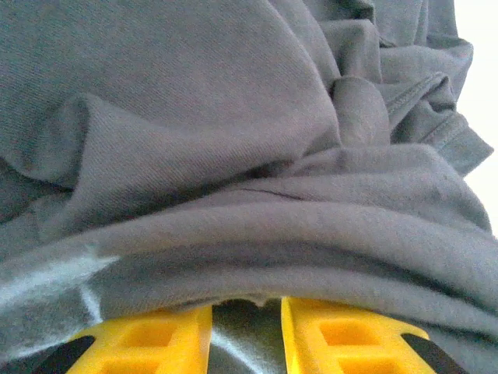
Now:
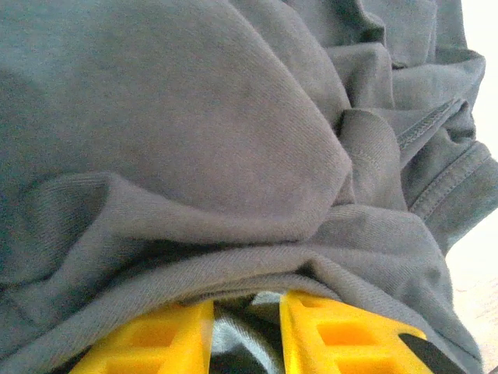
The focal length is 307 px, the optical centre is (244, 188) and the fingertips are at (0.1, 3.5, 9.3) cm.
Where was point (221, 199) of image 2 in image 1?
[214, 121]
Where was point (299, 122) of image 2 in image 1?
[288, 61]
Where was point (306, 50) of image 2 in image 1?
[299, 16]
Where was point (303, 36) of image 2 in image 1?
[297, 4]
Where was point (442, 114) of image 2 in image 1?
[424, 83]
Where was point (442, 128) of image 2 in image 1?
[425, 99]
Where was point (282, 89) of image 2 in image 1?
[273, 30]
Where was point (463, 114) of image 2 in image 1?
[444, 89]
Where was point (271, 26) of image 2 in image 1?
out of view
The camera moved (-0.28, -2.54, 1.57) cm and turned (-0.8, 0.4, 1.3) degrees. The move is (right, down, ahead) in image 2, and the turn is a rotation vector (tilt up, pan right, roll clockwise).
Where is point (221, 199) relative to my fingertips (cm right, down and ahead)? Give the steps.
Same point in image 1: (214, 121)
Lens distortion: small
With the camera's turn undone = (214, 121) rotated by (0.8, -0.4, -1.3) degrees = (210, 117)
Disparity in y = 117 - 199 = -82 px
Pixels from centre = 117 - 188 = -71 px
Depth = (focal length × move down - pixels from centre × move ahead) / disparity = (307 × (-2.54) - (-71) × 1.57) / (-82) = (-779.78 - (-111.47)) / (-82) = -668.31 / (-82) = 8.2 cm
Right of the camera = (x - centre x) × depth / focal length = (221 - 244) × 8.2 / 307 = -0.6 cm
Down from the camera = (y - centre y) × depth / focal length = (199 - 188) × 8.2 / 307 = 0.3 cm
Offset = (right, down, depth) - fingertips = (-0.6, 0.3, 8.2) - (0.1, 3.5, 9.3) = (-0.7, -3.2, -1.1) cm
Would closing now pinch that exact spot? no
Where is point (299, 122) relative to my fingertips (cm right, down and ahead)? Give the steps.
Same point in image 1: (288, 61)
Lens distortion: small
With the camera's turn undone = (288, 61) rotated by (0.8, -0.4, -1.3) degrees = (283, 55)
Disparity in y = 55 - 122 = -67 px
Pixels from centre = 55 - 188 = -133 px
Depth = (focal length × move down - pixels from centre × move ahead) / disparity = (307 × (-2.54) - (-133) × 1.57) / (-67) = (-779.78 - (-208.81)) / (-67) = -570.97 / (-67) = 8.5 cm
Right of the camera = (x - centre x) × depth / focal length = (299 - 244) × 8.5 / 307 = 1.5 cm
Down from the camera = (y - centre y) × depth / focal length = (122 - 188) × 8.5 / 307 = -1.8 cm
Offset = (right, down, depth) - fingertips = (1.5, -1.8, 8.5) - (0.1, 3.5, 9.3) = (1.4, -5.3, -0.8) cm
Would closing now pinch that exact spot? no
